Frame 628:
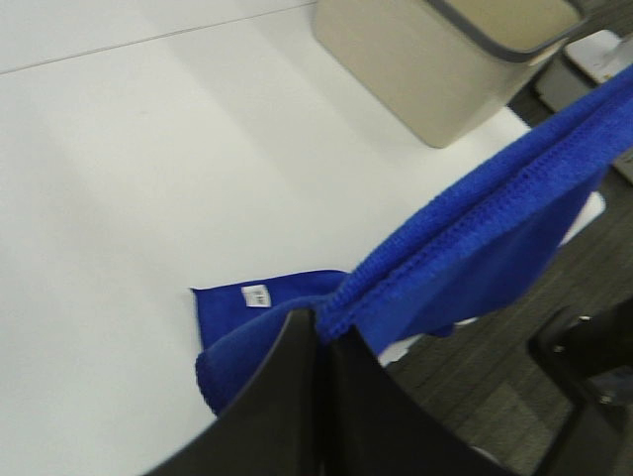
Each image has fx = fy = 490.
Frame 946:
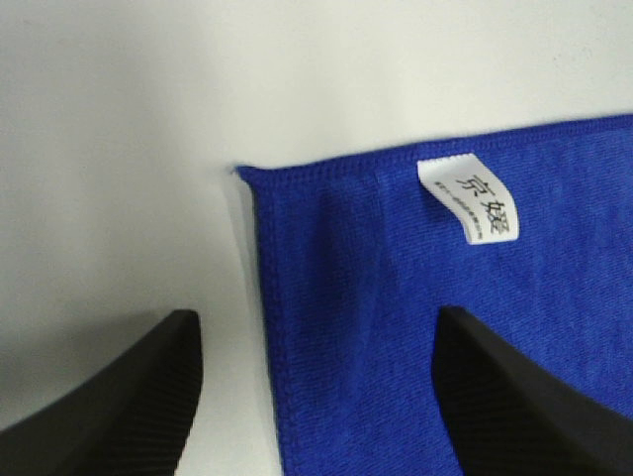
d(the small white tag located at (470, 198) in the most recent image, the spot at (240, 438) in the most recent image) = 94 mm
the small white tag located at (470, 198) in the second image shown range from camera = 146 mm
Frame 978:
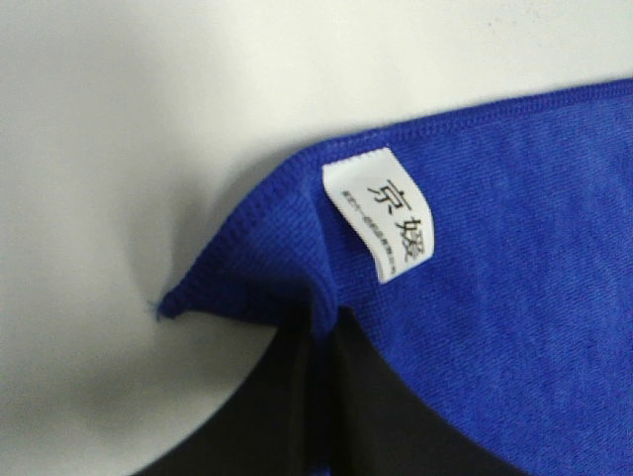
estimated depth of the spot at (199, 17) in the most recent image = 109 mm
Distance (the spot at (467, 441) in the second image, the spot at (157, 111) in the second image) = 101 mm
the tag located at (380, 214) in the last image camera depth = 119 mm
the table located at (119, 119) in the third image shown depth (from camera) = 101 mm
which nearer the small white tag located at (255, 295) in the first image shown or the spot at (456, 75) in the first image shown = The small white tag located at (255, 295) in the first image shown
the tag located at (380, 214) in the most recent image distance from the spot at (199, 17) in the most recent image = 61 mm
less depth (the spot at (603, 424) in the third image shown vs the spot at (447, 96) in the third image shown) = The spot at (447, 96) in the third image shown
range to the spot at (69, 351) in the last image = 98 mm
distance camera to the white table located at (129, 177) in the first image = 592 mm
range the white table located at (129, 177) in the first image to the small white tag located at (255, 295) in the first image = 212 mm
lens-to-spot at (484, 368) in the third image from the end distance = 1489 mm
